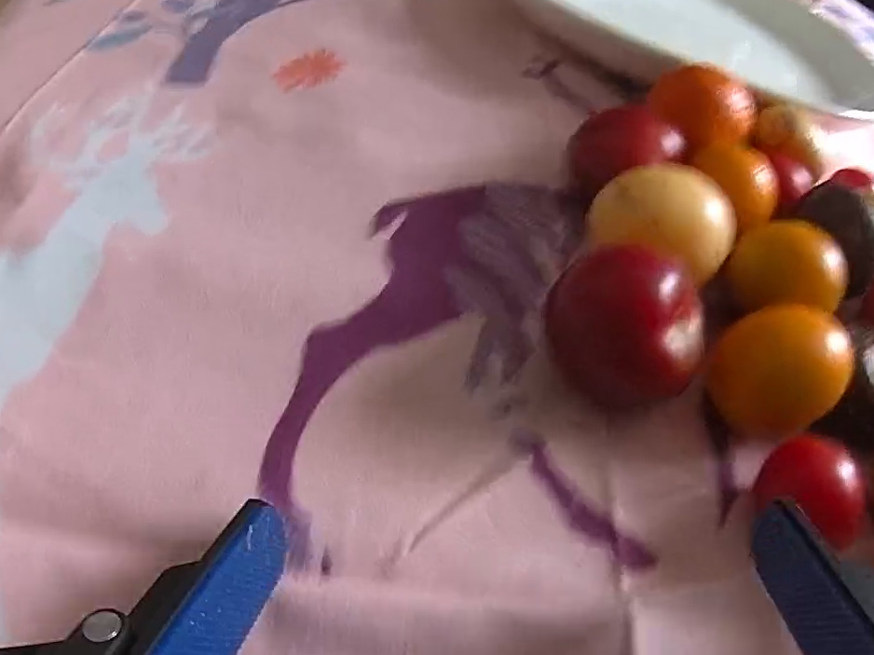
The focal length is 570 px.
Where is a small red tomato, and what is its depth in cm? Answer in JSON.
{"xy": [809, 470], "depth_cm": 12.2}
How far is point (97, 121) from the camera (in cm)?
18.7
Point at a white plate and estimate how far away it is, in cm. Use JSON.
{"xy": [644, 7], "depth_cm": 32.2}
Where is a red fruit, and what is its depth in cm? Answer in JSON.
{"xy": [622, 319], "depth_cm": 12.7}
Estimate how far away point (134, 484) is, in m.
0.114
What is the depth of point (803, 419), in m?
0.137
